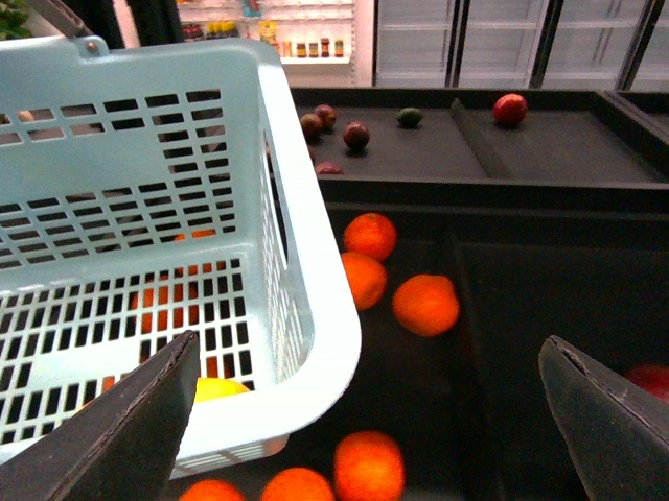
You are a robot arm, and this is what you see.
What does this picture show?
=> A gripper's dark fingers reach toward a dark display with orange fruits and a pale slotted plastic basket, with more produce and shelves of small jars or bottles behind.
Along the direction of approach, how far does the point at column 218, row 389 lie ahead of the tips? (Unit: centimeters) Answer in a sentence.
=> The remaining forward travel before the fingers are even with the point at column 218, row 389 is 12.9 cm.
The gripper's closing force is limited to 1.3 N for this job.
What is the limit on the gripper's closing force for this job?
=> The closing force is limited to 1.3 N.
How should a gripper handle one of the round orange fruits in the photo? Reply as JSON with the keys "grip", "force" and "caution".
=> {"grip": "close the fingers around opposite sides of the fruit", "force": "gentle", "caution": "avoid squeezing hard, as it could bruise or roll away"}
